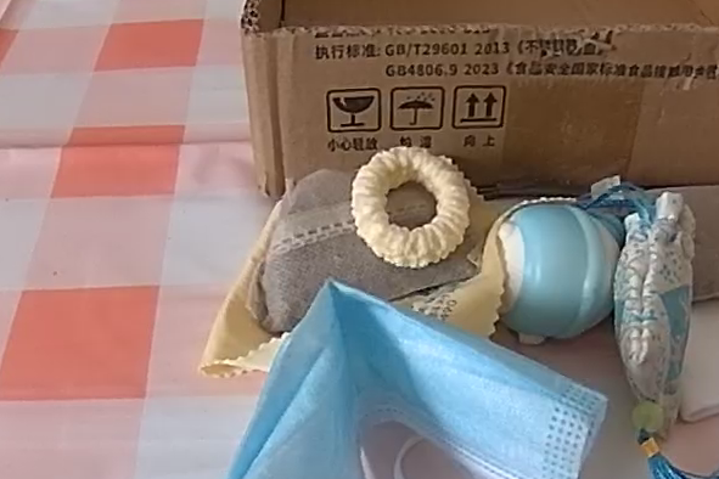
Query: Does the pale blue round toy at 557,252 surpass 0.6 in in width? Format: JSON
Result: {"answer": true}
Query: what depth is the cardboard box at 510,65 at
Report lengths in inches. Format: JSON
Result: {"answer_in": 13.1}
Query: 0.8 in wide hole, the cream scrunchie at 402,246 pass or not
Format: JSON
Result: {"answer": false}
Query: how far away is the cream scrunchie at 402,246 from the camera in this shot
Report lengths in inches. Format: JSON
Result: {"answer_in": 12.1}
